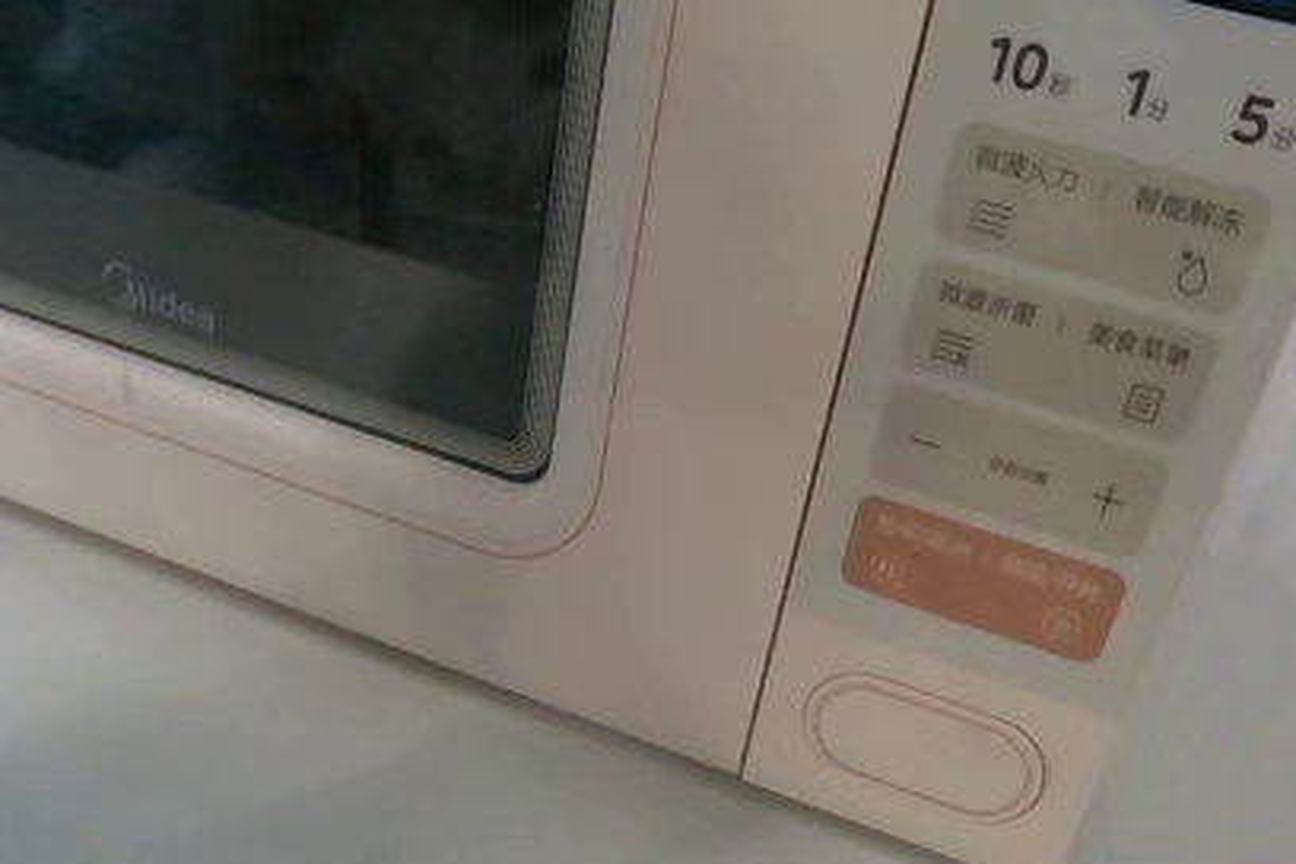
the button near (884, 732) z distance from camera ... 30 cm
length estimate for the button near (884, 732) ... 6 cm
